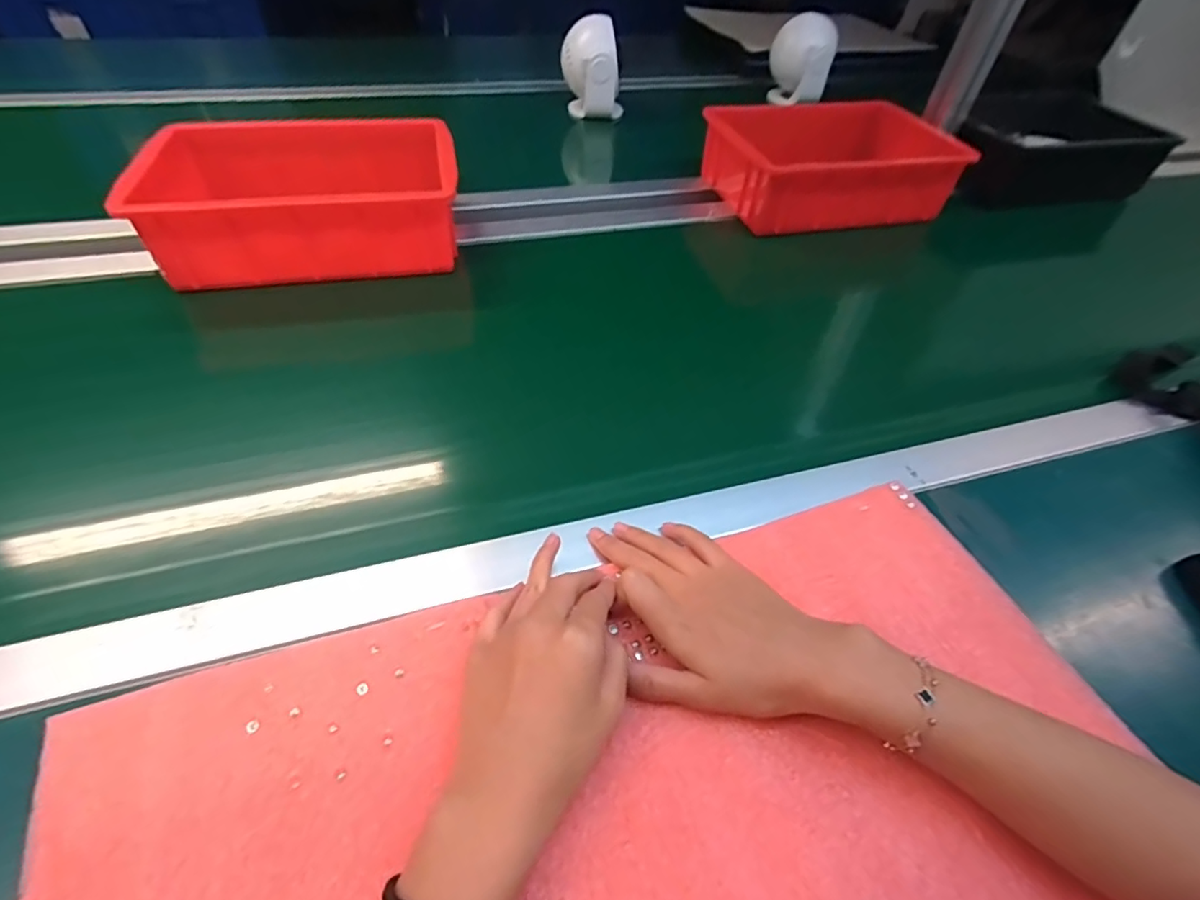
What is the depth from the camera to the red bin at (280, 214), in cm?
59.5
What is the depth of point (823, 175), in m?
0.708
